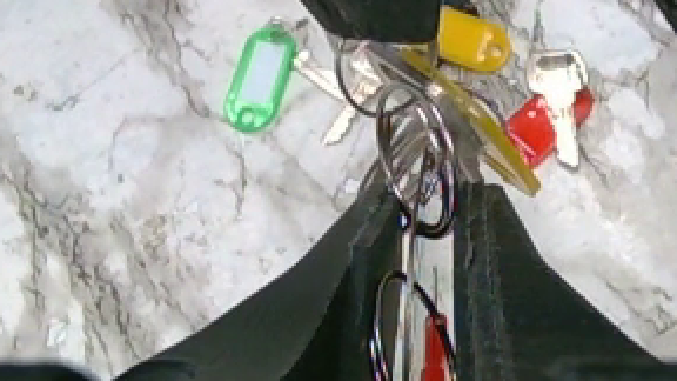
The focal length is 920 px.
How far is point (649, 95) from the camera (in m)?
0.380
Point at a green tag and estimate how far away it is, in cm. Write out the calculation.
Position in the image: (262, 78)
Edges: (242, 130), (280, 27)
Apparent size = sqrt((280 - 242)^2 + (130 - 27)^2) = 110 px
Physical size ≈ 4.9 cm
Depth = focal length * physical size / apparent size = 920 * 4.9 / 110 = 41.0 cm
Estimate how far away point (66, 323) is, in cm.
34.6
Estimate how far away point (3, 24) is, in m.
0.413
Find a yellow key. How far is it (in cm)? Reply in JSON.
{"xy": [471, 43], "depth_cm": 38.8}
